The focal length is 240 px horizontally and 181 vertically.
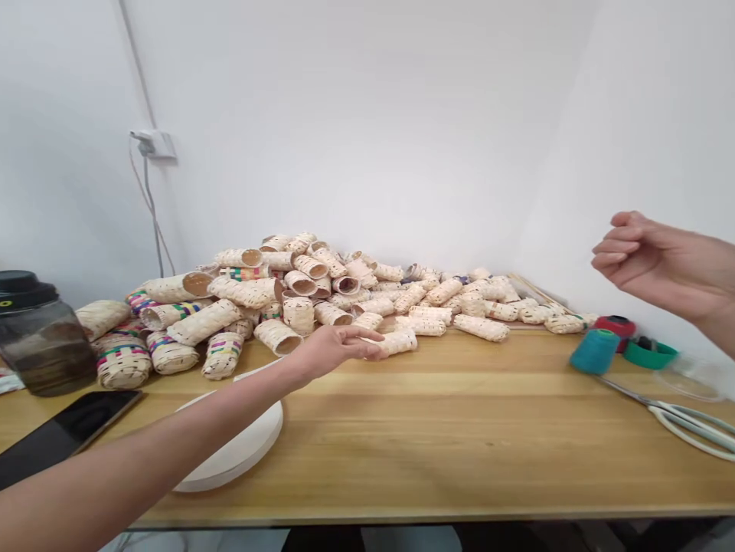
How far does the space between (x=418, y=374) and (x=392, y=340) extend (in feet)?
0.30

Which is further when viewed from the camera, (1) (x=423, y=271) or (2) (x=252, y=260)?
(1) (x=423, y=271)

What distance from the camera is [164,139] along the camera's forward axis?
0.71 meters

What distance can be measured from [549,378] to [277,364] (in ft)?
1.52

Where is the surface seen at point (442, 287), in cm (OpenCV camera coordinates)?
(20.5, 4.0, 65.6)

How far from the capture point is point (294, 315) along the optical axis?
52.1 cm

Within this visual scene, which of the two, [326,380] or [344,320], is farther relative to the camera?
[344,320]

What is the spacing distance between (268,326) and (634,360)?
2.446 feet

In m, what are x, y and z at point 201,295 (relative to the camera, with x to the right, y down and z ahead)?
(-0.377, 0.058, 0.558)

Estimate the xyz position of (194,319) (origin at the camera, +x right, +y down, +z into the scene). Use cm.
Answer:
(-32.5, 10.8, 46.3)

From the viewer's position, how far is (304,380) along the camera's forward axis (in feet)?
0.82

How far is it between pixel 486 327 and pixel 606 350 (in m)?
0.20

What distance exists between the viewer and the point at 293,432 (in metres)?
0.31

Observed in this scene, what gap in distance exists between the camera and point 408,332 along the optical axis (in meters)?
0.49

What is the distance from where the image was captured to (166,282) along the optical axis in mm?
501

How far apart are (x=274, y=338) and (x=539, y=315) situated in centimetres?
63.8

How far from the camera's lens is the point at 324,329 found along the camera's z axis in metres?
0.29

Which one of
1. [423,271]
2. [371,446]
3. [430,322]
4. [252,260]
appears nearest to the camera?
[371,446]

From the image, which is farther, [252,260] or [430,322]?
[252,260]

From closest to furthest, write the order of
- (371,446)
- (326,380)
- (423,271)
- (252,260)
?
(371,446)
(326,380)
(252,260)
(423,271)

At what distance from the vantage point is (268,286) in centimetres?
56.5

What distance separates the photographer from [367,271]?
2.289ft

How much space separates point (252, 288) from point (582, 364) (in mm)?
672
